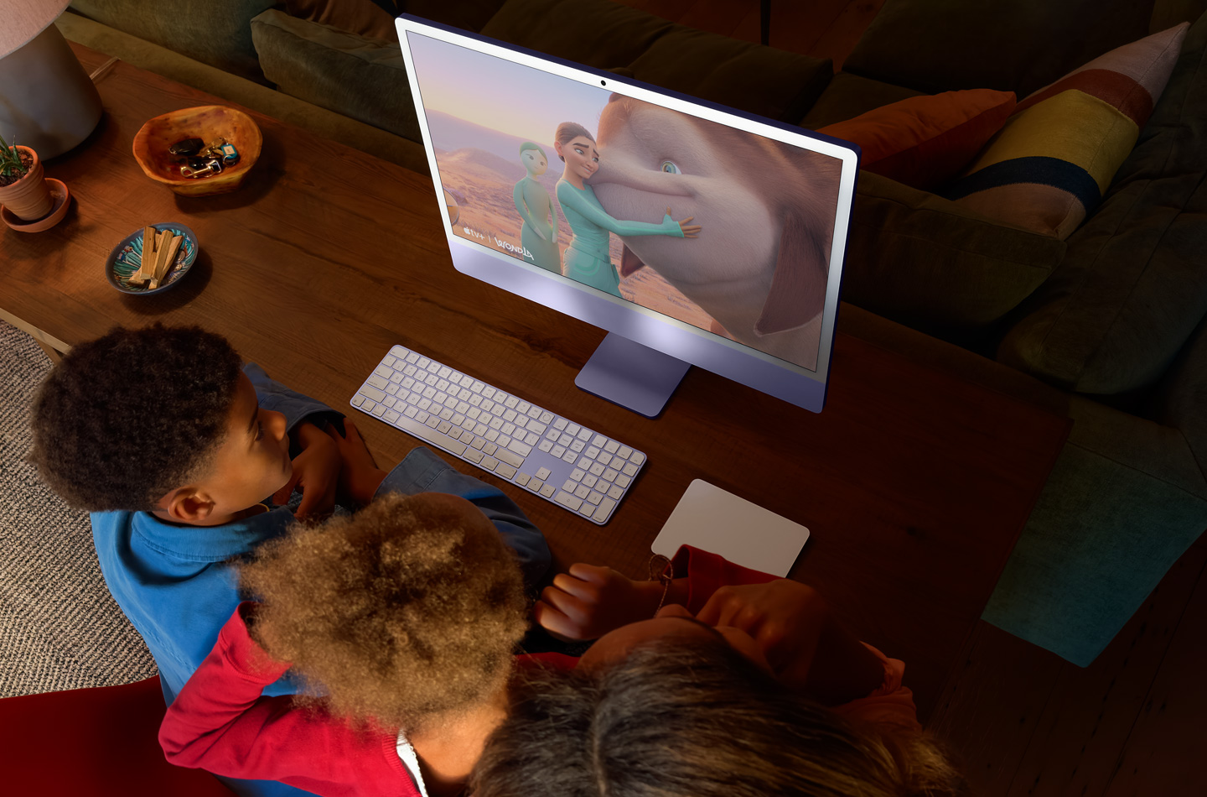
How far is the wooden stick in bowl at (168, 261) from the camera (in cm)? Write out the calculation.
Opposite edges: (177, 235), (151, 288)
True span ≈ 9.7 cm
Span in the image = √((177 − 151)² + (288 − 235)²) = 59 px
Focal length ≈ 810 px
Depth = focal length × true span ÷ span in the image = 810 × 9.7 ÷ 59 = 133.2 cm
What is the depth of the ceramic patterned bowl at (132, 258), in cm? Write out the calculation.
Opposite edges: (107, 258), (196, 258)
True span ≈ 14.8 cm
Span in the image = 196 − 107 = 89 px
Depth = focal length × true span ÷ span in the image = 810 × 14.8 ÷ 89 = 134.7 cm
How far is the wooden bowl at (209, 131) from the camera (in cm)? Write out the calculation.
Opposite edges: (133, 148), (261, 148)
True span ≈ 23.5 cm
Span in the image = 261 − 133 = 128 px
Depth = focal length × true span ÷ span in the image = 810 × 23.5 ÷ 128 = 148.7 cm
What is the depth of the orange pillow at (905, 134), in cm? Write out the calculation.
Opposite edges: (820, 131), (1015, 95)
True span ≈ 37.2 cm
Span in the image = √((1015 − 820)² + (131 − 95)²) = 198 px
Depth = focal length × true span ÷ span in the image = 810 × 37.2 ÷ 198 = 152.2 cm
